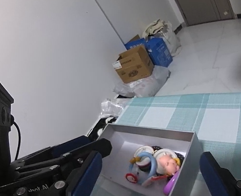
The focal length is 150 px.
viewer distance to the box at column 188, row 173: 15.1 centimetres
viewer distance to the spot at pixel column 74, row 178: 7.5 centimetres
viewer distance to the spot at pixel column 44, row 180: 8.8 centimetres
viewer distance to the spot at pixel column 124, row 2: 139.0 centimetres
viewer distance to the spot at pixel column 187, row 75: 111.6 centimetres
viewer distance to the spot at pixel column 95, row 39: 119.6 centimetres
